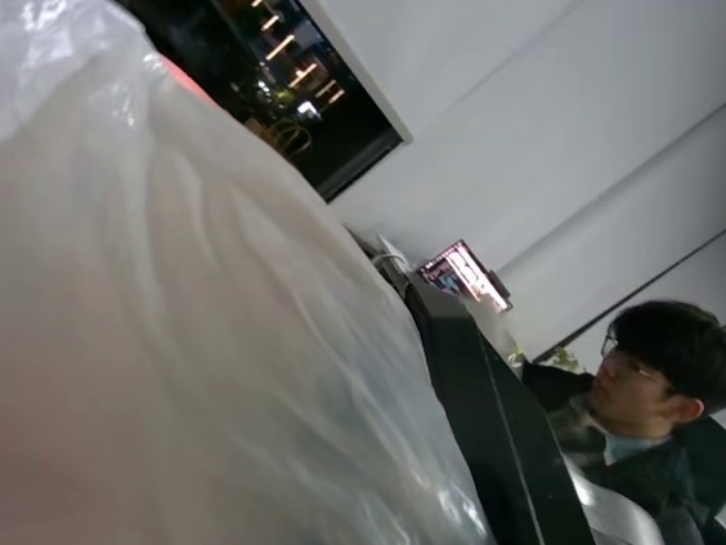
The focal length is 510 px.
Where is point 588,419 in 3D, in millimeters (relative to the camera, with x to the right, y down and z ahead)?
(451, 292, 1013)

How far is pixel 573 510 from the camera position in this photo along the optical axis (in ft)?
0.200

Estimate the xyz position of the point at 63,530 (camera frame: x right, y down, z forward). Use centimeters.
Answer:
(-5.5, 4.8, 9.2)

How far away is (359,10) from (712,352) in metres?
0.919

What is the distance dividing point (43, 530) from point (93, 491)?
0.036 feet

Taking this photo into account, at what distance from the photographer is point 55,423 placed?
0.342 feet

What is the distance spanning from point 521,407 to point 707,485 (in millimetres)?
1138

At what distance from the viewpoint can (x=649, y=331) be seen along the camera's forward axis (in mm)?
928

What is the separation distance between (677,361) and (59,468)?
101.0 cm

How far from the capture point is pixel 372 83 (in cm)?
119.5

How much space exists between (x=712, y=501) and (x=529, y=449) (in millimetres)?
1139

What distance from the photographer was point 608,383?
97.8 cm

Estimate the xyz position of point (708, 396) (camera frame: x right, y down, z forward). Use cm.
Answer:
(60.5, 21.6, 88.9)

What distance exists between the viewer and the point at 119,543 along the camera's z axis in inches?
3.42

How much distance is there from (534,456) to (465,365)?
1.5 cm

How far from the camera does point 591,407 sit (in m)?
1.014

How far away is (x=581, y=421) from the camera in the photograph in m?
1.019

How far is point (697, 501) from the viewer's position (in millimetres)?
939
